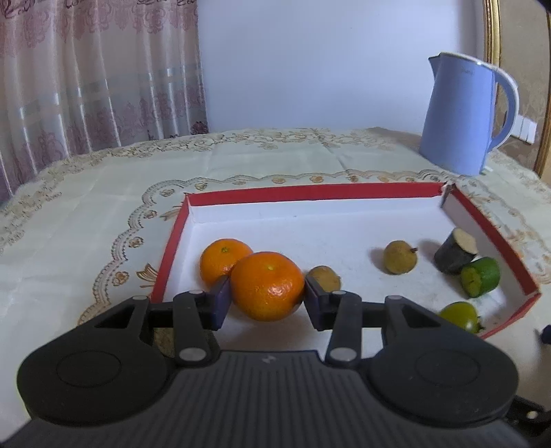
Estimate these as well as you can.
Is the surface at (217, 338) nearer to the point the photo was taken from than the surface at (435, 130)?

yes

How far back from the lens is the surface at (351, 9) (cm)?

Close to 71.3 centimeters.

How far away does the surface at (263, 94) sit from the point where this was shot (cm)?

About 104.0 centimeters.

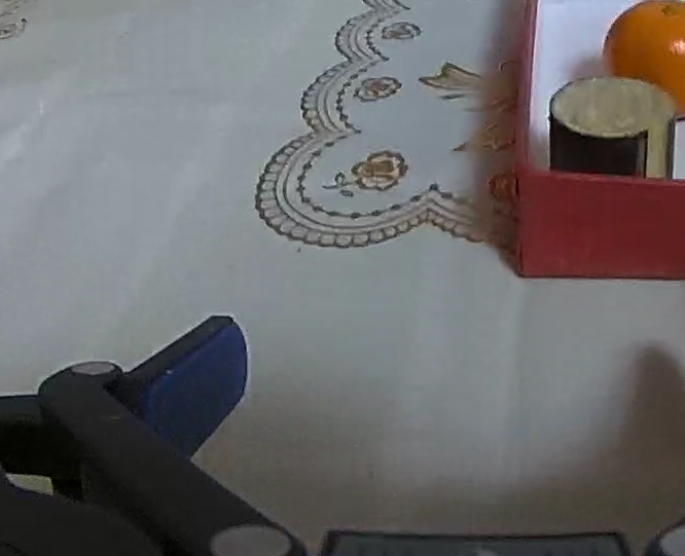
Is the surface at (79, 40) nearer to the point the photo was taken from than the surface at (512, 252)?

no

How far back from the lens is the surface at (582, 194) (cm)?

Close to 17.1 centimeters.

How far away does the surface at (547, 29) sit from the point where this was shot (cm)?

About 29.5 centimeters.

